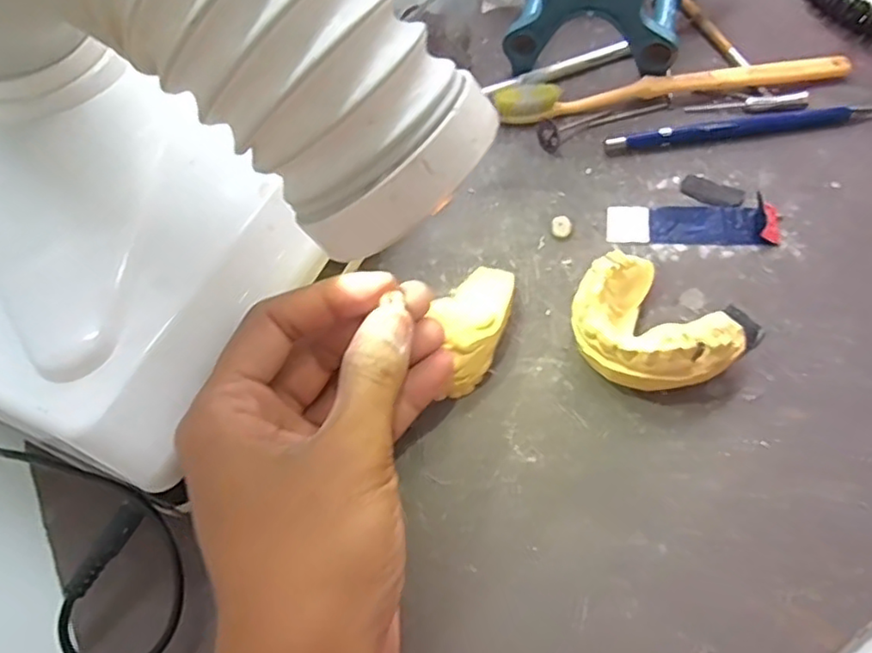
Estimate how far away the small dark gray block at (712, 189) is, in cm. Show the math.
Edges: (681, 182), (743, 202)
True size ≈ 3.2 cm
Size in pixels = √((743 − 681)² + (202 − 182)²) = 65 px
Focal length ≈ 640 px
Distance from the camera = focal length × true size ÷ size in pixels = 640 × 3.2 ÷ 65 = 31.5 cm
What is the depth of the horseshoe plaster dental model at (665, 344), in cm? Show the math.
Edges: (585, 272), (727, 368)
True size ≈ 6.8 cm
Size in pixels = √((727 − 585)² + (368 − 272)²) = 171 px
Distance from the camera = focal length × true size ÷ size in pixels = 640 × 6.8 ÷ 171 = 25.5 cm
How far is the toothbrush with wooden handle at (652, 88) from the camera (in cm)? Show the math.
Edges: (495, 108), (848, 74)
True size ≈ 19.2 cm
Size in pixels = √((848 − 495)² + (108 − 74)²) = 355 px
Distance from the camera = focal length × true size ÷ size in pixels = 640 × 19.2 ÷ 355 = 34.6 cm
